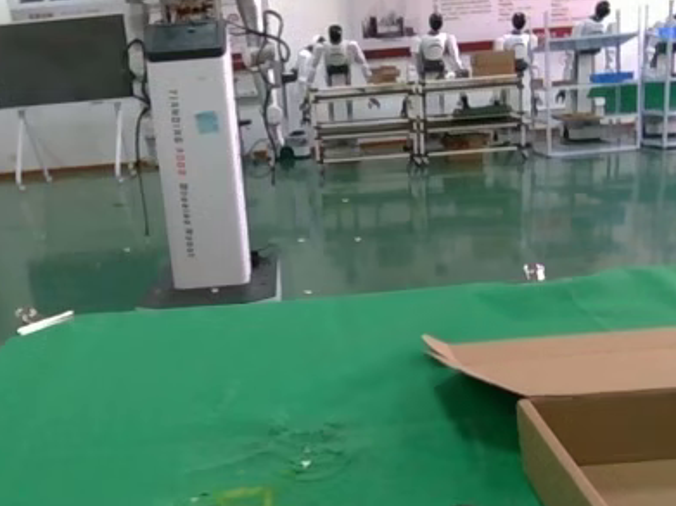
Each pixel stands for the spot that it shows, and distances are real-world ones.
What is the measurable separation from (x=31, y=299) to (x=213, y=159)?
1440mm

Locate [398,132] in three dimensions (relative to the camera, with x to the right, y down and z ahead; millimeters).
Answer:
(508, -1033, 5904)

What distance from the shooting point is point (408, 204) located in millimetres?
4568

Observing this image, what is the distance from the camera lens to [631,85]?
5966mm

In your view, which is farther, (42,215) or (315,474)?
(42,215)

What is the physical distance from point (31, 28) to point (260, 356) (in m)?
6.382

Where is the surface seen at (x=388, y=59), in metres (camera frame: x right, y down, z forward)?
(0.466, -1.839, 6.560)

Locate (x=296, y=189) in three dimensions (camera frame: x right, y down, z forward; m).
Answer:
(-0.325, -0.486, 5.209)

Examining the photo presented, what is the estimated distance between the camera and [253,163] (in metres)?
6.033

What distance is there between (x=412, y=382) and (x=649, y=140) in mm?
6038

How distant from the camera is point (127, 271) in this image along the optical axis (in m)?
3.763

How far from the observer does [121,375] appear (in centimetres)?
70.5

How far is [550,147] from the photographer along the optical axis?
593.5cm

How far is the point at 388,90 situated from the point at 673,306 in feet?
16.878

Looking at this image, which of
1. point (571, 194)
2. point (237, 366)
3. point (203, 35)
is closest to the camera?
point (237, 366)

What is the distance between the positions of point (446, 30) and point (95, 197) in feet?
11.791

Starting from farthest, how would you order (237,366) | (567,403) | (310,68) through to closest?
(310,68), (237,366), (567,403)

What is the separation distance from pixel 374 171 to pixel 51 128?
3223 mm

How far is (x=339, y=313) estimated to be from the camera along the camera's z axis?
0.843 meters

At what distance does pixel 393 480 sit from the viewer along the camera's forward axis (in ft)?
1.681

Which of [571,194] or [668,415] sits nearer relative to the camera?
[668,415]

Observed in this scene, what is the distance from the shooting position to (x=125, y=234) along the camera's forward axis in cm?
451.8

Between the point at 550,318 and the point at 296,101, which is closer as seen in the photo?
the point at 550,318
